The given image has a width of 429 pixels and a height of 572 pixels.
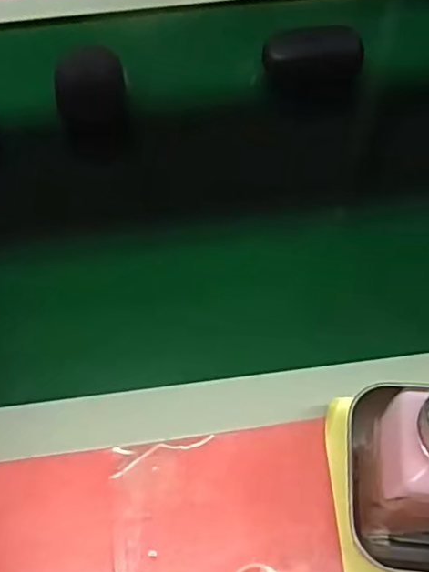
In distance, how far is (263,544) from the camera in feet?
1.15

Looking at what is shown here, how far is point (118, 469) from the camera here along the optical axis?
0.38m

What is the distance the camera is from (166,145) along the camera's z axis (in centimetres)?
62.6

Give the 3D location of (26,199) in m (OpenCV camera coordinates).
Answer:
(-0.172, -0.078, 0.583)

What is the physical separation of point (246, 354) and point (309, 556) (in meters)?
0.34

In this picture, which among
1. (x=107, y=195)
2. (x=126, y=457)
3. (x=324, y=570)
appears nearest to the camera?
(x=324, y=570)

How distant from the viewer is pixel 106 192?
620 millimetres

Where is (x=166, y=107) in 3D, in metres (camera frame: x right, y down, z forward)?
(-0.046, -0.169, 0.612)

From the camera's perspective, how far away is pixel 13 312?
589 millimetres

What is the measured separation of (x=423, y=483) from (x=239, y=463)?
0.14 m

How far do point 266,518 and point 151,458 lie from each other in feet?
0.26

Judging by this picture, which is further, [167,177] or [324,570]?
[167,177]

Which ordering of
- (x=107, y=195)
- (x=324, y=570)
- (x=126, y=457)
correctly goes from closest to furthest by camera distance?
(x=324, y=570), (x=126, y=457), (x=107, y=195)

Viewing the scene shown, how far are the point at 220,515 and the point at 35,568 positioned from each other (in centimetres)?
11.2

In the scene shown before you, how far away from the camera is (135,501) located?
1.199ft

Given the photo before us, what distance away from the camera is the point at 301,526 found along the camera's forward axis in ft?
1.16

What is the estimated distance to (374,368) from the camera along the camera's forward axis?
43.8 cm

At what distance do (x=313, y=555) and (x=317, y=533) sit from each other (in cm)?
1.2

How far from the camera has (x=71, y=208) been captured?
0.61 m

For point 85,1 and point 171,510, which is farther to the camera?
point 85,1

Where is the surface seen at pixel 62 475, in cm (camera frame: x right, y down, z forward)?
(-9.4, 11.7, 37.7)

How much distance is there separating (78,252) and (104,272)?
1.31 inches

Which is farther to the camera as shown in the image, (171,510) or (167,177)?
(167,177)
